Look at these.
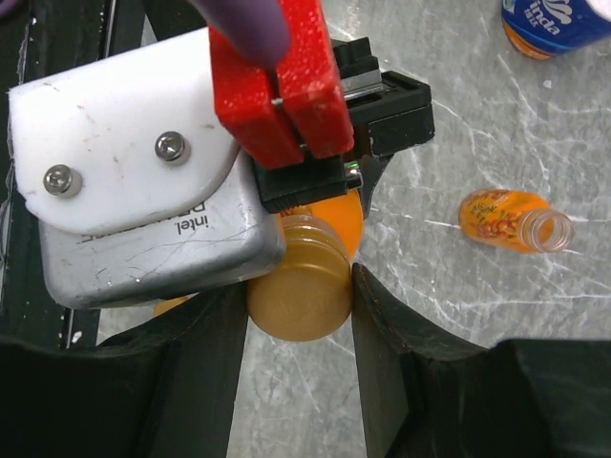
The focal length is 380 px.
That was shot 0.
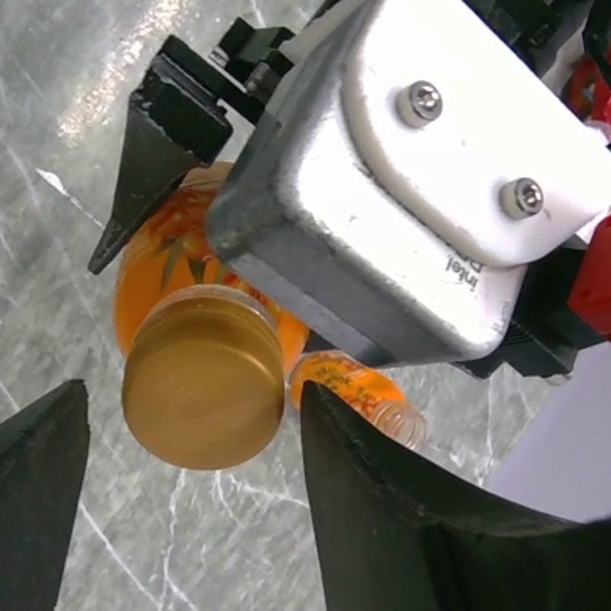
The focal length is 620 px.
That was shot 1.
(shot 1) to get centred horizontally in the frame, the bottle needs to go right.
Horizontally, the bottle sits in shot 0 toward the right.
